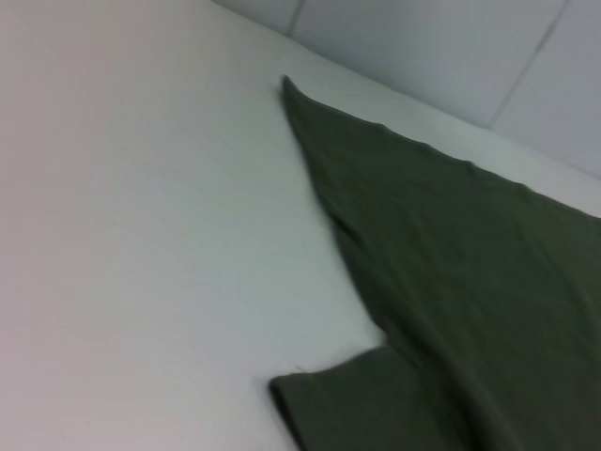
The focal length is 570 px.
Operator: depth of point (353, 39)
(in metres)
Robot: Around 0.920 metres.
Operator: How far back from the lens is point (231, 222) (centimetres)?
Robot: It's about 34.8 centimetres away.
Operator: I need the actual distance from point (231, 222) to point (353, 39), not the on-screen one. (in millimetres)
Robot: Straight line: 659 millimetres.
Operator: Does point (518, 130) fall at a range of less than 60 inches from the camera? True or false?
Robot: True
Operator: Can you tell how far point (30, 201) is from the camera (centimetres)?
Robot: Somewhere near 27.9 centimetres.
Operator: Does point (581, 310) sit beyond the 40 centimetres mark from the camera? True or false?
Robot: True
